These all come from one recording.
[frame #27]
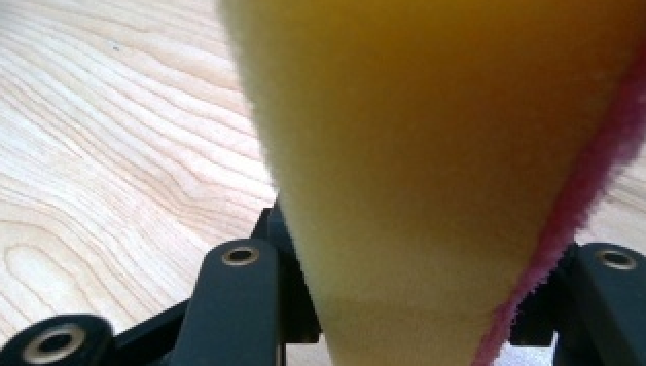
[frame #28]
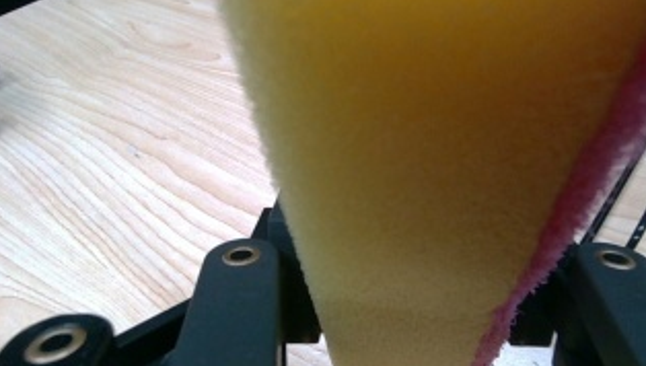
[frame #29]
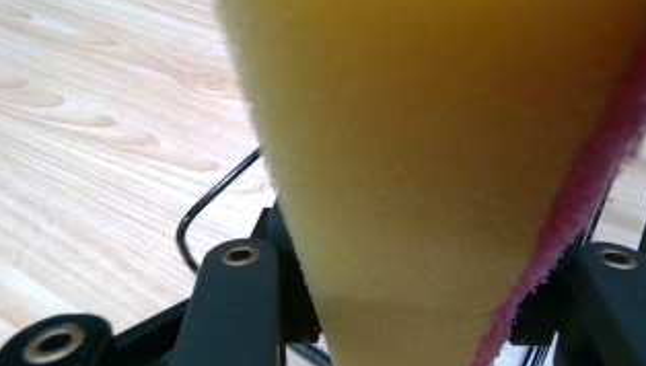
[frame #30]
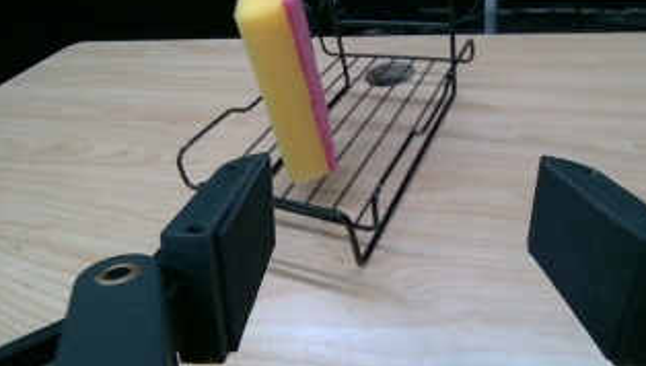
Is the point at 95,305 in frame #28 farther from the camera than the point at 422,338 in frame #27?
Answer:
Yes
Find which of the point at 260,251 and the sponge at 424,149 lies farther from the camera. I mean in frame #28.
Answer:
The point at 260,251
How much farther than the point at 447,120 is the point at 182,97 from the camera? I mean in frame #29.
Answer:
261 mm
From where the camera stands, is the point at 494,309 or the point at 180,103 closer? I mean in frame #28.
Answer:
The point at 494,309
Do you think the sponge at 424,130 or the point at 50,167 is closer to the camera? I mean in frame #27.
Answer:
The sponge at 424,130
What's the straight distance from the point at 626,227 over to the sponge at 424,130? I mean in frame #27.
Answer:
138 mm
